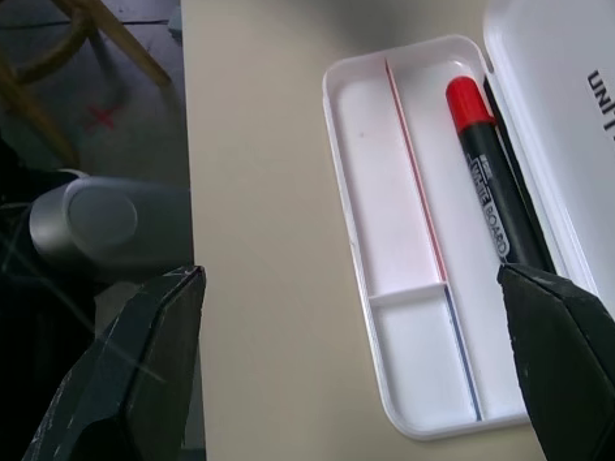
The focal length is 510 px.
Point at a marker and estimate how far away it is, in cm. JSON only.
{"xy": [506, 212], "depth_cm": 23.4}
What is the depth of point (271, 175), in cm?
28.0
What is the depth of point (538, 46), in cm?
23.7
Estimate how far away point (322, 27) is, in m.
0.31
